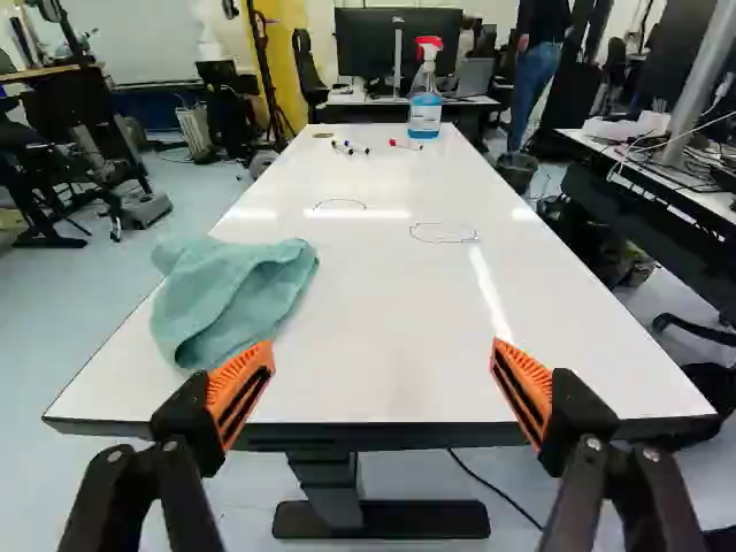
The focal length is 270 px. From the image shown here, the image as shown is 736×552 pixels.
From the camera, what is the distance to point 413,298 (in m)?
0.338

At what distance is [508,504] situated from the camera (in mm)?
786

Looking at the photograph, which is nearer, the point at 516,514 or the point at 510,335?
the point at 510,335

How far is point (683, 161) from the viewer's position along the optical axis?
696 millimetres

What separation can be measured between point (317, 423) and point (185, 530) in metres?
0.152

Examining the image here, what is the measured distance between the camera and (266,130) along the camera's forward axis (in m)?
3.754

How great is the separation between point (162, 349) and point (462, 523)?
34.37 inches

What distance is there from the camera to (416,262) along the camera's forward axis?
39.9cm

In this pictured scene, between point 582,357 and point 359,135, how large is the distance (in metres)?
0.999

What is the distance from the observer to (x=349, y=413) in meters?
0.229

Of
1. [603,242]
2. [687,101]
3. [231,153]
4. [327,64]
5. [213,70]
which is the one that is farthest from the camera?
[327,64]

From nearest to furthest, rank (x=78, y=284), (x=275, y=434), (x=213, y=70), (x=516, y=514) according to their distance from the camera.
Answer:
(x=275, y=434) < (x=516, y=514) < (x=78, y=284) < (x=213, y=70)

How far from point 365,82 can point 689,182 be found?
2065 millimetres

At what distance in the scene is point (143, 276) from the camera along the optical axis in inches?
63.46

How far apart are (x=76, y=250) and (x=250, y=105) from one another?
91.83 inches

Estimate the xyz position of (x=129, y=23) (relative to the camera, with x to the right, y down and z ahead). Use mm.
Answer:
(-3144, -3307, 3267)

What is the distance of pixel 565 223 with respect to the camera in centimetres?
132.9

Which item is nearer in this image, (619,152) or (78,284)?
(619,152)

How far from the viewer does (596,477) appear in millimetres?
93

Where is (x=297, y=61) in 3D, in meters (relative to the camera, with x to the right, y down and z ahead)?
(-0.753, -2.071, 2.506)

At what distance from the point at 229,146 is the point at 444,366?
12.755ft

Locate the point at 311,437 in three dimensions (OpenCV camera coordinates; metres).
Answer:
(-0.058, 0.129, 0.233)

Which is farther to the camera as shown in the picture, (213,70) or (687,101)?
(213,70)
